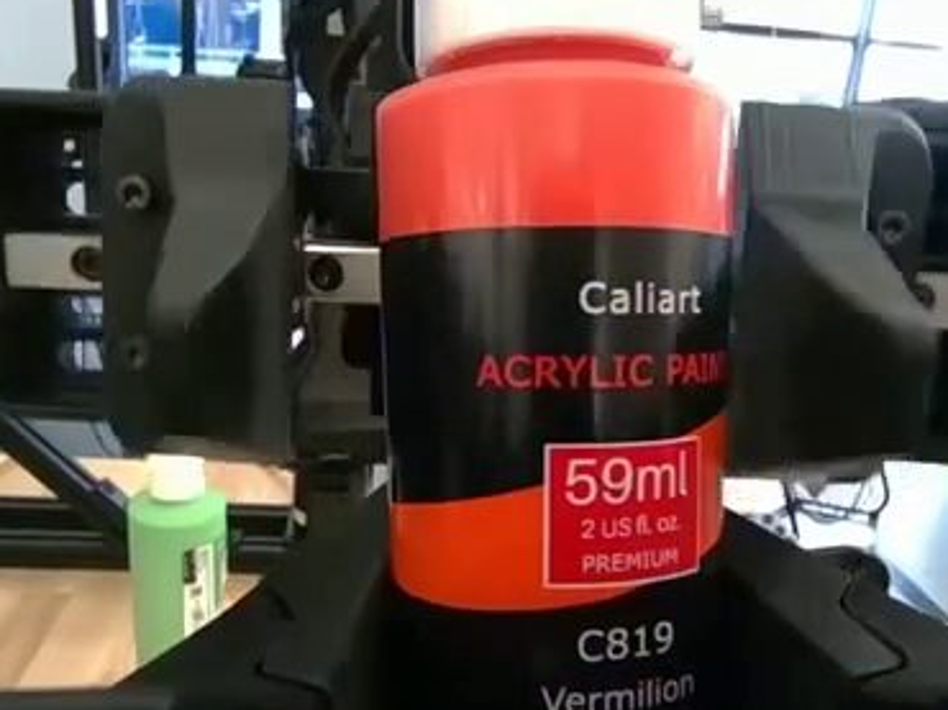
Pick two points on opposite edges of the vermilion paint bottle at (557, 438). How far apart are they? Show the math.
Real span ≈ 3.1 cm
Opposite edges: (390, 438), (723, 438)
Span in pixels = 723 - 390 = 333 px
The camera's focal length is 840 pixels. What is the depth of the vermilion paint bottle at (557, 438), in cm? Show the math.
Distance = focal length * real span / span in pixels = 840 * 3.1 / 333 = 7.8 cm
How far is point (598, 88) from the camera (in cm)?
6.9
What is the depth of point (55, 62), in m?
3.602
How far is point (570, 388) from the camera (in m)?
0.071
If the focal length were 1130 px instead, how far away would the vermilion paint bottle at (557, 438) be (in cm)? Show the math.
Distance = focal length * real span / span in pixels = 1130 * 3.1 / 333 = 10.5 cm
